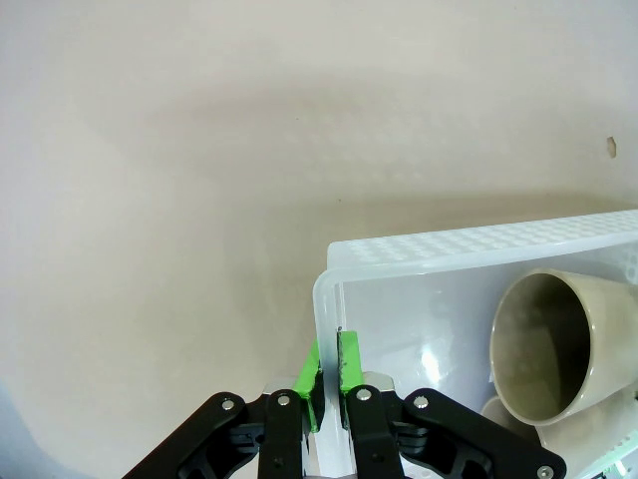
how far away is the surface at <232, 263> from the camera in this shot
(Unit: cm) -> approximately 22.3 centimeters
Let me know the depth of the surface at <53, 442>. (Unit: cm) -> approximately 30.1 centimeters
Estimate the extra distance from the camera to the surface at <24, 336> compared with the surface at <308, 176>. (Unit: cm) -> approximately 4.9 centimeters
How far into the scene is the surface at <463, 442>, counting from the camera? (Unit: cm) -> approximately 7.8 centimeters
the camera and the surface at <138, 214> more than 38 centimeters apart? -> nope
How far off is the surface at <63, 169> from whoever took this picture? (Unit: cm) -> approximately 20.7 centimeters
How far is it from the surface at <463, 442> over to the surface at <63, 169>? (Unit: cm) -> approximately 27.4 centimeters
Based on this photo, what's the distance between the surface at <232, 263> and the surface at <138, 214>? (Unit: cm) -> approximately 7.2 centimeters
